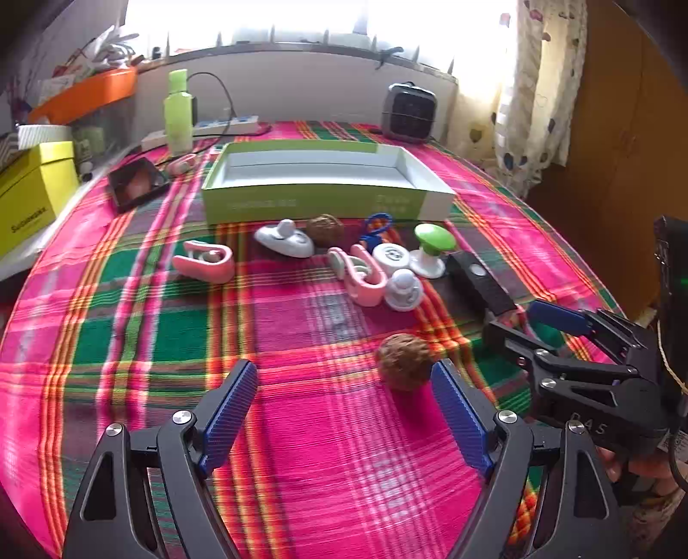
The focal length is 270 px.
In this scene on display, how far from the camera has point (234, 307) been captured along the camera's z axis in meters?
0.156

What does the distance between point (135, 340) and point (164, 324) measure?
0.024m

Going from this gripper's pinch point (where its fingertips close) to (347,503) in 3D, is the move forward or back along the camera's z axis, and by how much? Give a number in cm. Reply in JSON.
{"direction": "back", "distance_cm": 4.1}

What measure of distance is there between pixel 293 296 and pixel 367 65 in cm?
72.2

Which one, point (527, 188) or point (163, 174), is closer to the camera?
point (163, 174)

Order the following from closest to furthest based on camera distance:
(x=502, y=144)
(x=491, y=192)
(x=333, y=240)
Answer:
1. (x=333, y=240)
2. (x=491, y=192)
3. (x=502, y=144)

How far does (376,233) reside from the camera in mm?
192

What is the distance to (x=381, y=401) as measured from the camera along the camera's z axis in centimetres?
12.8

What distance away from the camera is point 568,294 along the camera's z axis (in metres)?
0.213

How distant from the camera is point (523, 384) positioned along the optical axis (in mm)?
140

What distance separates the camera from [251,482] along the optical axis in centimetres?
9.1

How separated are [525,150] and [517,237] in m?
0.758

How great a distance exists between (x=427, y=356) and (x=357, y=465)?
0.063 meters

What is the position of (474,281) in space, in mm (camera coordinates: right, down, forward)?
(93, -8, 173)

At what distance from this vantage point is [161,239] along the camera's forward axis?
190 millimetres

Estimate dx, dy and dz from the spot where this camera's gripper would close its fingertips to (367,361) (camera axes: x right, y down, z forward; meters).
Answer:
(0.013, 0.004, 0.013)

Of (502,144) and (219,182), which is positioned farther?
(502,144)

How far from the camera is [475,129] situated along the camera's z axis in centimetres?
63.8

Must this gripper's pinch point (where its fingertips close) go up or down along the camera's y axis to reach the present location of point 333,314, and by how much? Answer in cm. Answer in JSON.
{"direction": "up", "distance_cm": 2.1}

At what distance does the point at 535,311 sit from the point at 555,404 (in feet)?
0.376

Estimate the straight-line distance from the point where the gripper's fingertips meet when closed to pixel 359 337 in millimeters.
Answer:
27

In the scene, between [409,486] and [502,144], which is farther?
[502,144]

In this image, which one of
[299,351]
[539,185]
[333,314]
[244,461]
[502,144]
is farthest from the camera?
[539,185]

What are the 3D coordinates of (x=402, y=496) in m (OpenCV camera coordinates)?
(0.027, 0.094, 0.093)

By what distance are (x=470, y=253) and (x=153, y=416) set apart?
0.791ft

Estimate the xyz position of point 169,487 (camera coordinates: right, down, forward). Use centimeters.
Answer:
(-4.2, 4.7, 4.0)

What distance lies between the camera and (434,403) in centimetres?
12.9
